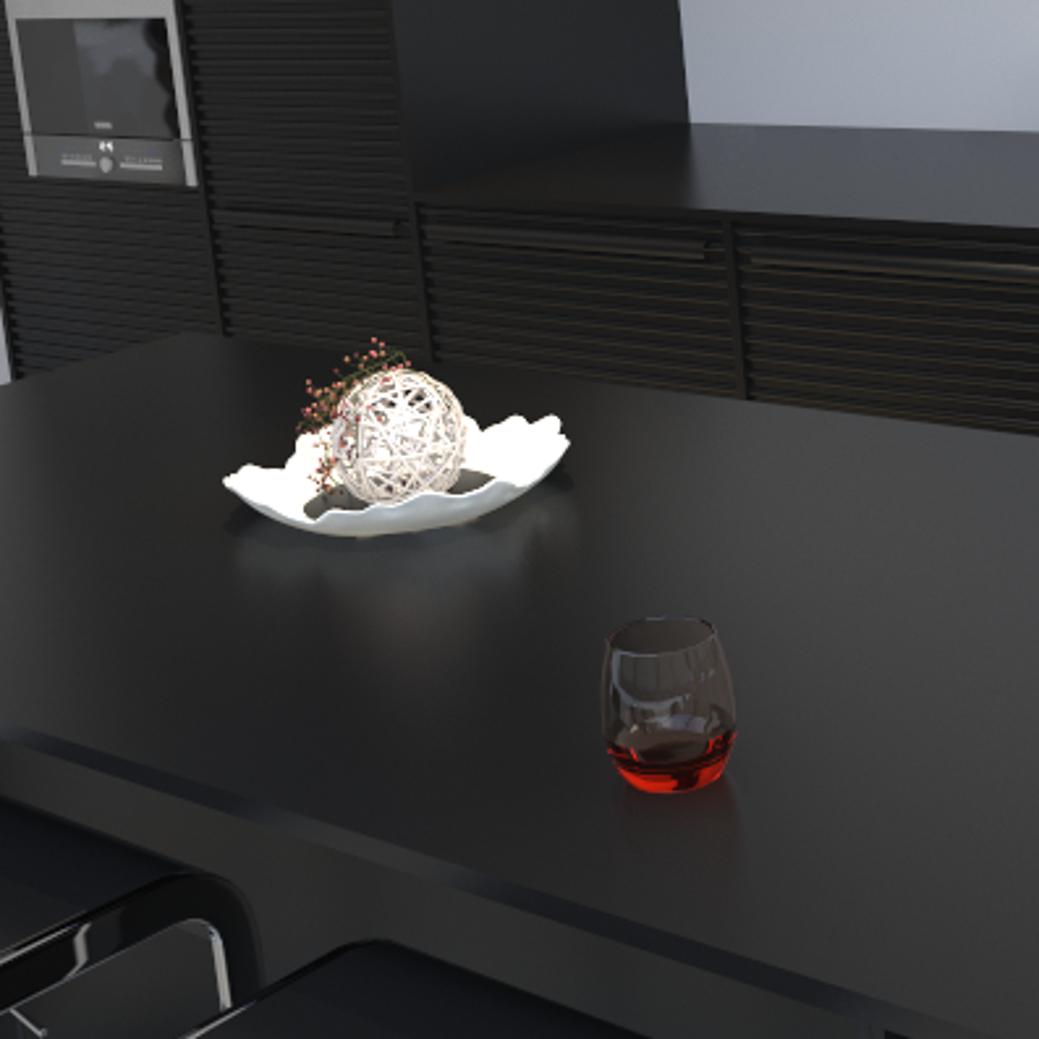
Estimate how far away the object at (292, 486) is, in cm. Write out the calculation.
Edges: (224, 486), (570, 446)
Physical size ≈ 35.7 cm
Apparent size = √((570 - 224)² + (486 - 446)²) = 348 px
Focal length ≈ 2320 px
Depth = focal length × physical size / apparent size = 2320 × 35.7 / 348 = 238.0 cm
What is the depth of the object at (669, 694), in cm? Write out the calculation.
Edges: (670, 617), (670, 792)
Physical size ≈ 12.4 cm
Apparent size = 792 - 617 = 175 px
Depth = focal length × physical size / apparent size = 2320 × 12.4 / 175 = 164.4 cm
